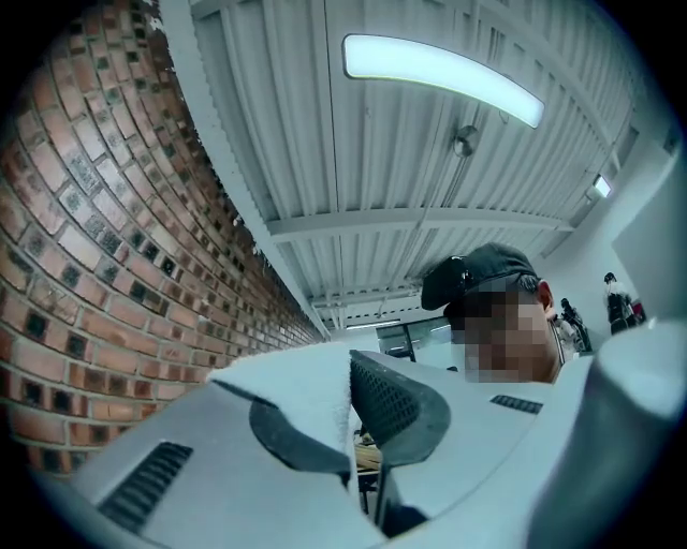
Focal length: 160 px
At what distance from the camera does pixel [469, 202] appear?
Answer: About 139cm
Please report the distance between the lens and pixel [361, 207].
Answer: About 141cm
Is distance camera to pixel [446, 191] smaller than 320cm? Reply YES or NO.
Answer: YES
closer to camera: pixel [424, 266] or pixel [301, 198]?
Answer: Pixel [301, 198]
